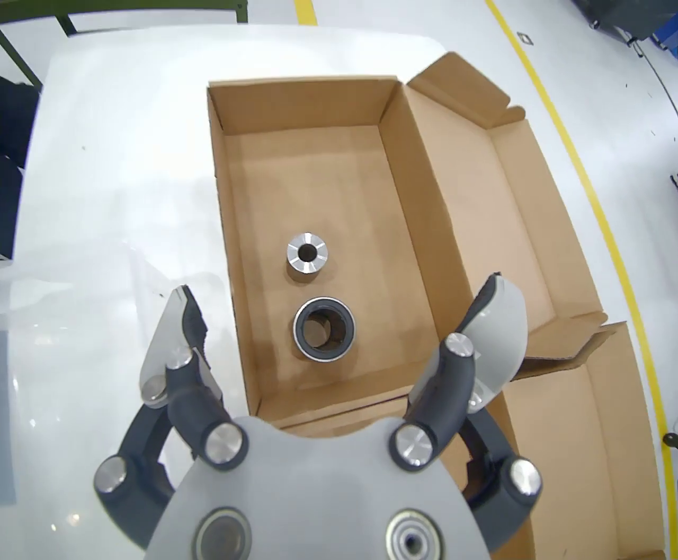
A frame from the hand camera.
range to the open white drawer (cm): Open white drawer not found
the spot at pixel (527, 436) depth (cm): 20.8
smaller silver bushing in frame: Yep
